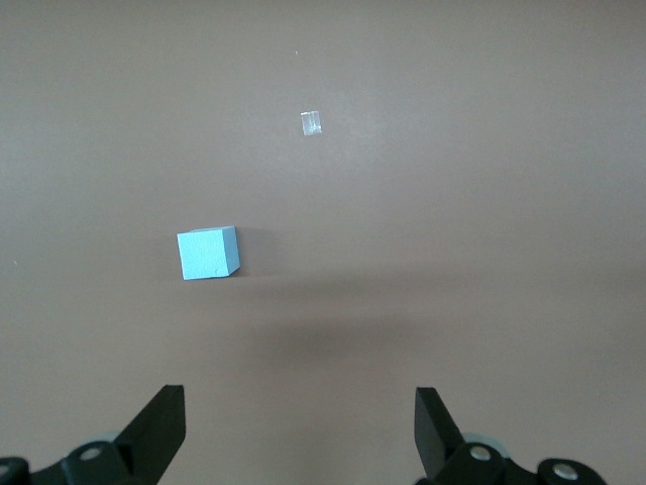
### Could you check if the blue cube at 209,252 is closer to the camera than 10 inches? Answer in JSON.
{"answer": false}

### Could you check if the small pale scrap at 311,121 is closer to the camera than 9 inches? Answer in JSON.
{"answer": false}

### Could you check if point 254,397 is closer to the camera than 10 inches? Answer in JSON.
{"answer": false}

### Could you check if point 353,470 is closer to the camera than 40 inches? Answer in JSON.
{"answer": true}

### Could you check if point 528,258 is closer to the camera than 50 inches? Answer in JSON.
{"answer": true}

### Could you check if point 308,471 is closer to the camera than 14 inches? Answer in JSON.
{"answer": false}

